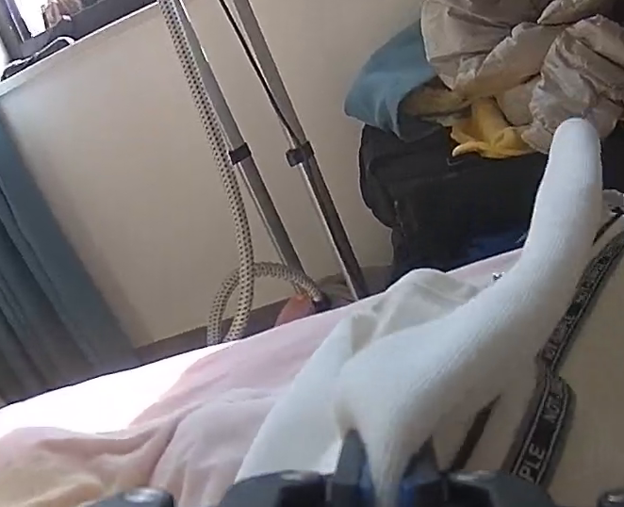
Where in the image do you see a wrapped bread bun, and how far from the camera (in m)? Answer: not in view
Along the viewing direction, how far away is the pole at pixel 204,67? Answer: 1.21 meters
